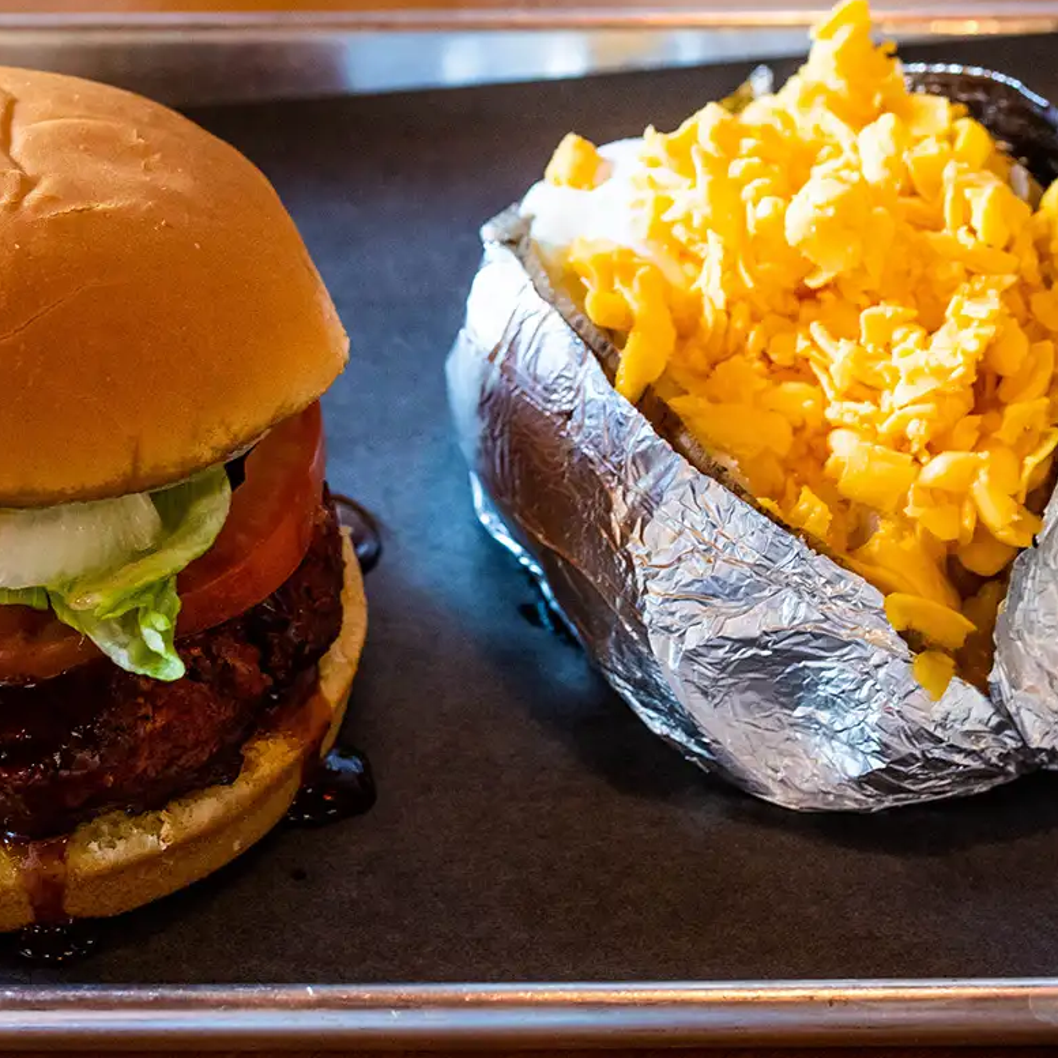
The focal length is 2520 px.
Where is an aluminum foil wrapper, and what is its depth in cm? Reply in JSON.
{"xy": [789, 606], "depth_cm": 35.7}
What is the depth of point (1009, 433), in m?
0.365
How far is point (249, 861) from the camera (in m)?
0.371
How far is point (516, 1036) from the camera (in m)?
0.330
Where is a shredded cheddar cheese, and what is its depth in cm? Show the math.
Pixel: (859, 326)
Edge pixels: (708, 106), (1017, 550)
Size in pixels = sqrt((1017 - 708)^2 + (550 - 106)^2) = 541 px
Actual size: about 8.0 cm
Depth = focal length * actual size / size in pixels = 2520 * 8.0 / 541 = 37.3 cm
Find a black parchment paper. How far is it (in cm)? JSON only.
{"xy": [486, 703], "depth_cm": 39.5}
